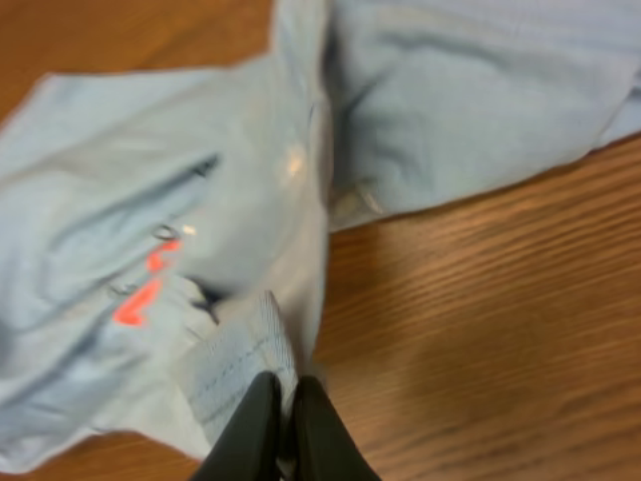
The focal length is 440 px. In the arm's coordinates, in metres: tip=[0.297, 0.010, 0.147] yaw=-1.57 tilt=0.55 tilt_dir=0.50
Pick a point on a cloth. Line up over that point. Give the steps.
Cloth: pixel (67, 307)
Where the gripper would land: (365, 313)
Offset right in the picture ~ -0.197 m
Offset up in the picture ~ -0.004 m
Picture right, in the arm's axes = (cos(yaw), sin(yaw)) = (cos(-1.57), sin(-1.57)) = (0.001, -1.000)
Picture up, in the arm's axes = (-sin(yaw), cos(yaw)) = (1.000, 0.001)
Move = offset right * picture right + offset up * picture up = -0.197 * (0.001, -1.000) + (-0.004) * (1.000, 0.001) = (-0.004, 0.197) m
Target = tip + move = (0.297, 0.010) + (-0.004, 0.197) = (0.293, 0.207) m
Length of the move = sqrt((-0.004)**2 + 0.197**2) = 0.197 m
Lined up to begin with (within 0.02 m)? 0.197 >= 0.02, so no
